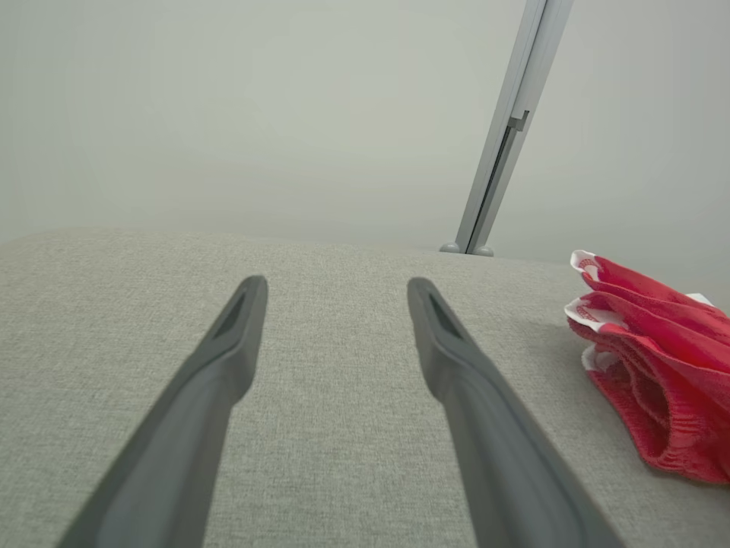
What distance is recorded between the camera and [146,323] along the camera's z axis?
10.35 inches

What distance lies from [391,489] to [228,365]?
0.150 m

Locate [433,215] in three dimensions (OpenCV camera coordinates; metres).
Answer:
(0.131, -0.115, 0.726)

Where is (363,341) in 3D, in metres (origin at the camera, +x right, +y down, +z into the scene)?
(-0.001, 0.049, 0.276)

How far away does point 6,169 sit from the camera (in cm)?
63.9

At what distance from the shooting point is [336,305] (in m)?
0.310

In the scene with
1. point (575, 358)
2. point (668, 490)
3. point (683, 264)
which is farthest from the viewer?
point (683, 264)

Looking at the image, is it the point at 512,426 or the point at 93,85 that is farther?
the point at 93,85

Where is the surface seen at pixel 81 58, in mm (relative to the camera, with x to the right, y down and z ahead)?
(-456, -347, 551)

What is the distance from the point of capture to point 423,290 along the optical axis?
99mm

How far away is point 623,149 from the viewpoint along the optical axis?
26.42 inches

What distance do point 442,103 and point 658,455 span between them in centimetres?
56.1

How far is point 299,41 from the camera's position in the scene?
55.9 cm

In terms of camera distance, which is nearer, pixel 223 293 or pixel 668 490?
pixel 668 490

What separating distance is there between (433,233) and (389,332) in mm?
490

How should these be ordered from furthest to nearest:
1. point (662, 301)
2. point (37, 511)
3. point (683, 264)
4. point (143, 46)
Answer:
point (683, 264)
point (143, 46)
point (662, 301)
point (37, 511)

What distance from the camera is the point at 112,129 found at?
0.611 meters

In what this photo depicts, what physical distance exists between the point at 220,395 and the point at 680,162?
0.897 meters

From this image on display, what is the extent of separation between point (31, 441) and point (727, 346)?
37.2 centimetres

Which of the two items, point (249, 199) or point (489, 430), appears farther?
point (249, 199)

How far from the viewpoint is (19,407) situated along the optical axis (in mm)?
193

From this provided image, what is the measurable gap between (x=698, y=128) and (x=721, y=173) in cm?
11.8

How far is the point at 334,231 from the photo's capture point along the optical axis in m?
0.734
